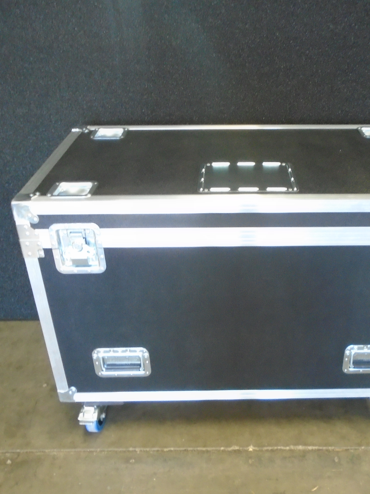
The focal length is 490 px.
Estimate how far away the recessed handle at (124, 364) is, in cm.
125.5
